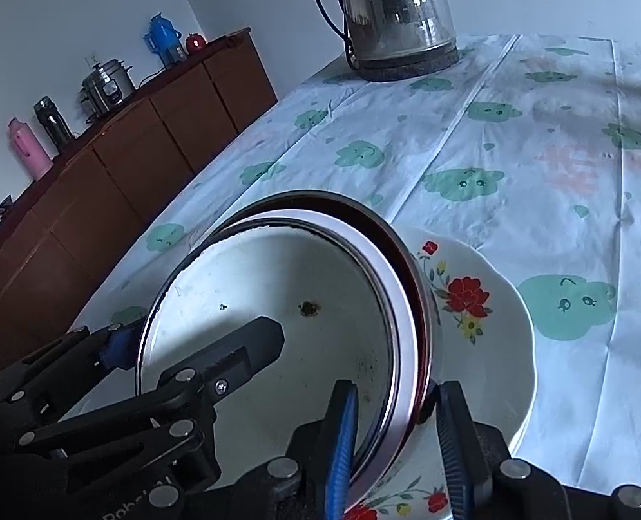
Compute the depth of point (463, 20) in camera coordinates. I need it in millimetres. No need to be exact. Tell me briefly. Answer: The camera depth at point (463, 20) is 1467 millimetres.
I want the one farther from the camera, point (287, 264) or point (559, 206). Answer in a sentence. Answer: Of the two, point (287, 264) and point (559, 206), the farther is point (559, 206).
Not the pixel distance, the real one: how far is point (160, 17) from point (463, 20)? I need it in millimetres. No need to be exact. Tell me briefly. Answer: Between point (160, 17) and point (463, 20), the distance is 1771 millimetres.
